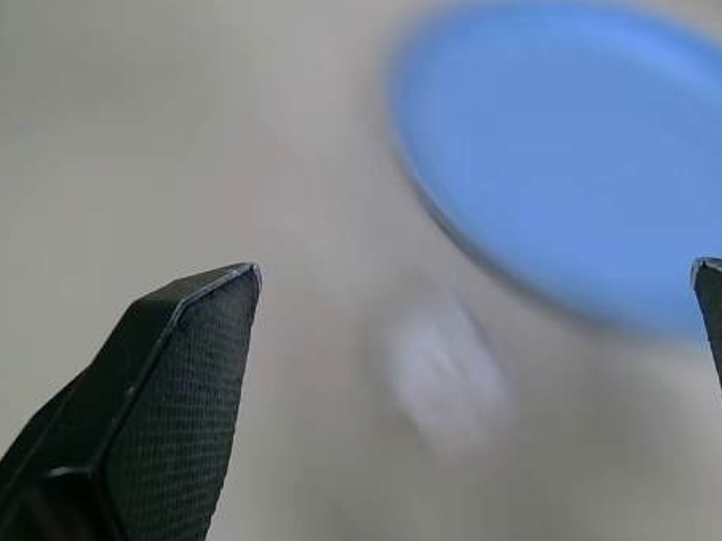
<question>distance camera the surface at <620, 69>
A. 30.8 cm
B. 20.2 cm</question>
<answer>A.</answer>
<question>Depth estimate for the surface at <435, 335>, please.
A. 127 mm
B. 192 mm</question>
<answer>B.</answer>
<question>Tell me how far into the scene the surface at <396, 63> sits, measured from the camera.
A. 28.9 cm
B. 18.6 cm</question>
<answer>A.</answer>
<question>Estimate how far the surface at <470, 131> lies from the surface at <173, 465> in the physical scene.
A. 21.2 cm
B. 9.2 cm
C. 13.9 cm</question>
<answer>A.</answer>
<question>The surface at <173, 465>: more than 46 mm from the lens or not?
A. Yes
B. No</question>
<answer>A.</answer>
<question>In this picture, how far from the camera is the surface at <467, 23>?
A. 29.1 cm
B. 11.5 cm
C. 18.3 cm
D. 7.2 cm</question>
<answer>A.</answer>
